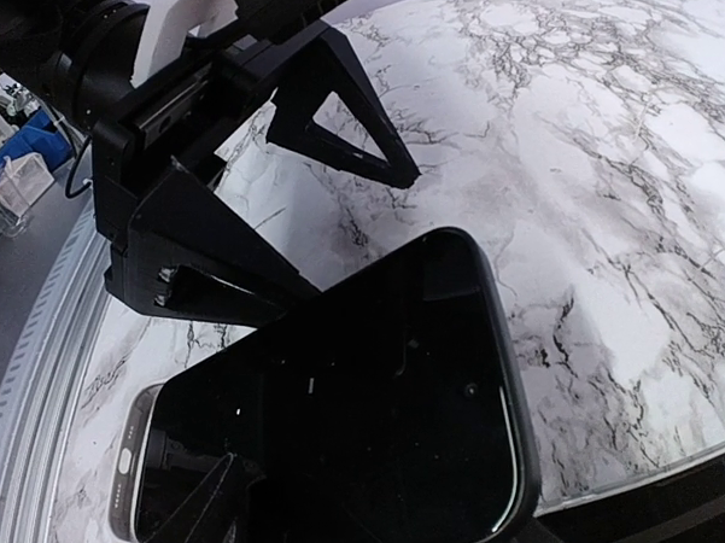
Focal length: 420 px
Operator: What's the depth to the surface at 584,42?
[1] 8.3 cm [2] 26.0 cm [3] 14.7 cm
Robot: 2
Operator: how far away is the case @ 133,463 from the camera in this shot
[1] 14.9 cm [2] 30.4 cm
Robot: 1
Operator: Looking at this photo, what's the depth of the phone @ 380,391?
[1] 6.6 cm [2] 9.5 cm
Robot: 2
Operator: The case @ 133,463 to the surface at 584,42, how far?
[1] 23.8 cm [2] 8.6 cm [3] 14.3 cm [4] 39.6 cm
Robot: 4
